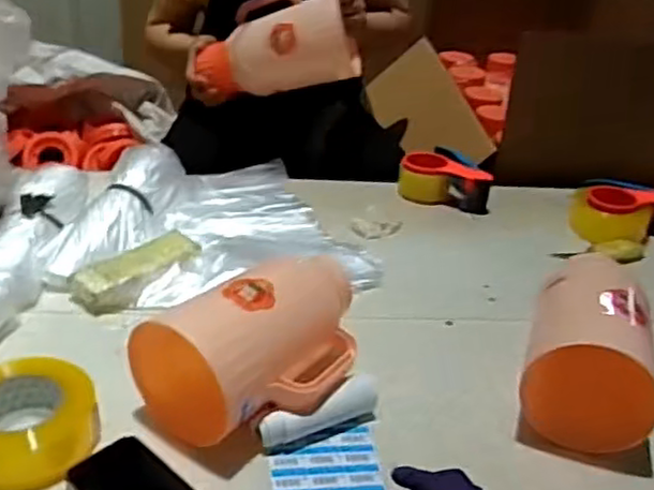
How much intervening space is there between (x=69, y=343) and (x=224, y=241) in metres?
0.27

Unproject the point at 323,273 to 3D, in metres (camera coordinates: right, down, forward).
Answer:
(-0.004, 0.031, 0.813)

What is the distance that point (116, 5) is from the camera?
8.773 ft

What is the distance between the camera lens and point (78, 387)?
73.7 cm

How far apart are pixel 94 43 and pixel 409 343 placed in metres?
2.21

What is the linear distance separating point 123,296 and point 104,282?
3.0 centimetres

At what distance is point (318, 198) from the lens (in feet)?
3.88

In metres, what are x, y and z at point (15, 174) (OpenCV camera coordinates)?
(-0.457, -0.104, 1.110)

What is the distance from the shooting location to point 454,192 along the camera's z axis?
4.090 feet

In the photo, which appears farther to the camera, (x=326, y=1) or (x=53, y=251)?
(x=326, y=1)

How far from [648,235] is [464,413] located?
0.50 metres

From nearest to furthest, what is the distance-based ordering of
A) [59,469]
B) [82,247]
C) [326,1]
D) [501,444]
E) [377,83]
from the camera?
[59,469], [501,444], [82,247], [326,1], [377,83]

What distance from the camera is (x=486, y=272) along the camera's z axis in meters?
1.03

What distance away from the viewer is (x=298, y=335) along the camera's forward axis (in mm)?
783

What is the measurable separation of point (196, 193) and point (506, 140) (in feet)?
1.82

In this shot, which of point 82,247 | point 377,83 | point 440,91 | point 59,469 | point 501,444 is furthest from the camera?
point 377,83

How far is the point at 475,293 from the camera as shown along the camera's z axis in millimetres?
1010

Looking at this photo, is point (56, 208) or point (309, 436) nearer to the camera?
point (309, 436)

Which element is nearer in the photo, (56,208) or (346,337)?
(346,337)

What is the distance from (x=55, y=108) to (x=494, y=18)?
1.18 m

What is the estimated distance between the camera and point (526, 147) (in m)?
1.31

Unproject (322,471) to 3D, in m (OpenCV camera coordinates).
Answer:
(-0.005, 0.221, 0.729)

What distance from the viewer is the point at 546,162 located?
1.33 m
